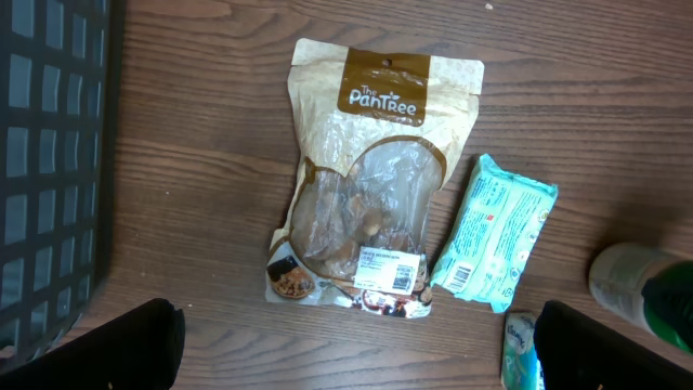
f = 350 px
In the approach direction, what's the distance between the fingertips and the bottle at (641, 277)? No need to be exact. Tell me briefly.
Answer: 0.15 m from the fingertips.
Robot, is the brown snack pouch at (386, 106) under 0.5 m from your finger tips? Reply YES or NO.
Answer: YES
Based on this wrist cam shot, is the bottle at (641, 277) left of where the TCP is now? Reply YES or NO.
Answer: NO
